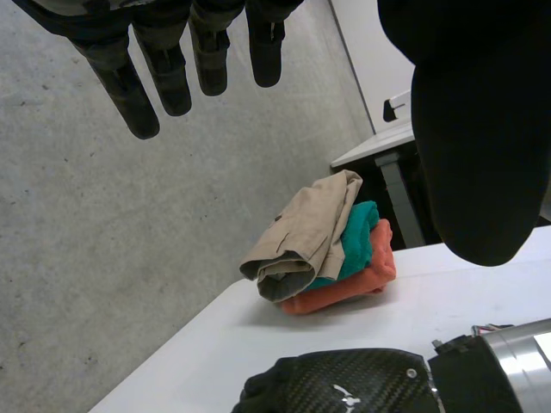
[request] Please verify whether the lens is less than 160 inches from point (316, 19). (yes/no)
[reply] yes
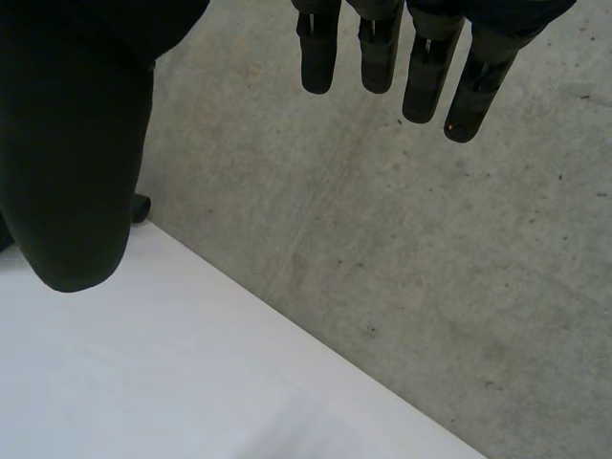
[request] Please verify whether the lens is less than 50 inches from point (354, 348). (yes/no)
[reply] yes
